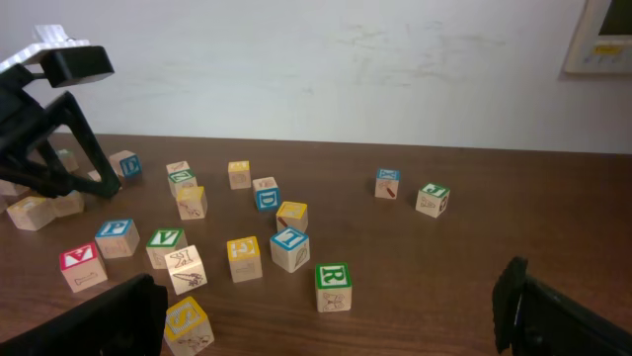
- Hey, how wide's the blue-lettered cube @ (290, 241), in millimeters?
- 43 millimeters
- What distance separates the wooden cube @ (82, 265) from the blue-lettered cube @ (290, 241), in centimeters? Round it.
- 20 centimeters
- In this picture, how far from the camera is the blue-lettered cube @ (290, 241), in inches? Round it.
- 13 inches
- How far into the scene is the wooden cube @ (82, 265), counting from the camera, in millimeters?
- 310 millimeters
